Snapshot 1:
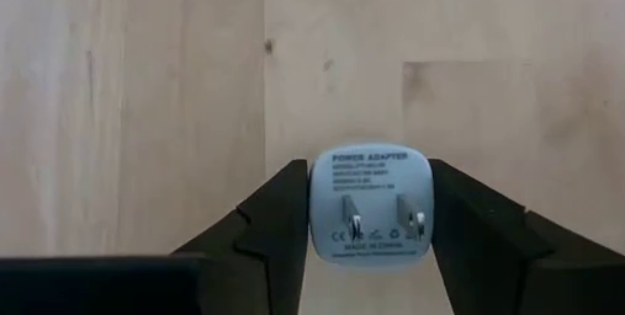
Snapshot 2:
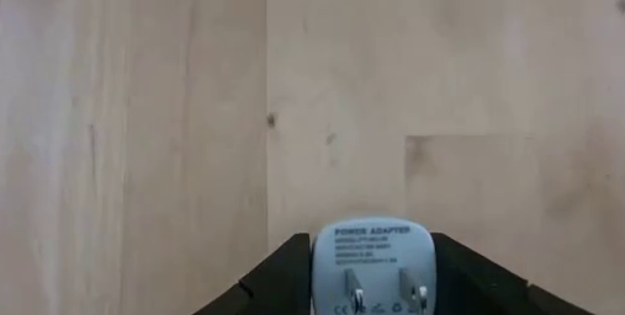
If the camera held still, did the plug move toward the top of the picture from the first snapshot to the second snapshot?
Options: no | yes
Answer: no
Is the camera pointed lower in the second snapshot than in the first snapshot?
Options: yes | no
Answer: no
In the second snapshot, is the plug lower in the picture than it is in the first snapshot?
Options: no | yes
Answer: yes
